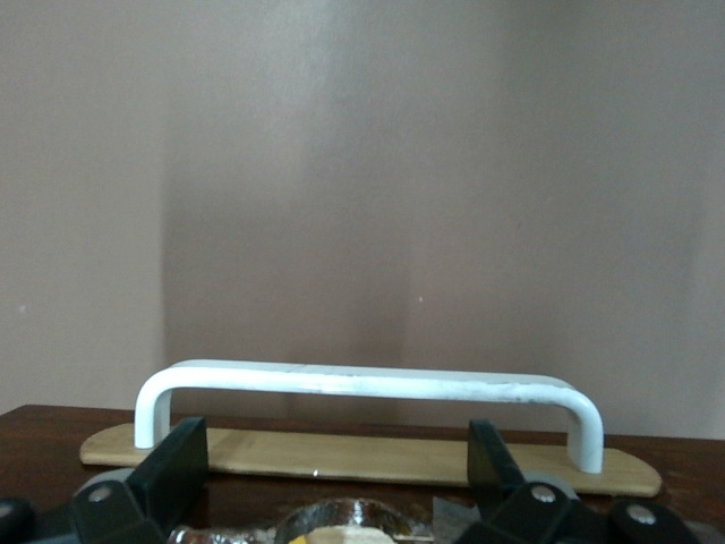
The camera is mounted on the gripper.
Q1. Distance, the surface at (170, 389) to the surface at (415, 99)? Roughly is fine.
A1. 22 centimetres

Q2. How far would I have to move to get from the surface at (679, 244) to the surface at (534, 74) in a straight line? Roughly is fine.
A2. 15 centimetres

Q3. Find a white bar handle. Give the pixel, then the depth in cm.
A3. (363, 382), 17 centimetres

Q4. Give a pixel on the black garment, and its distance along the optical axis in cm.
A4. I don't see any black garment in this image.

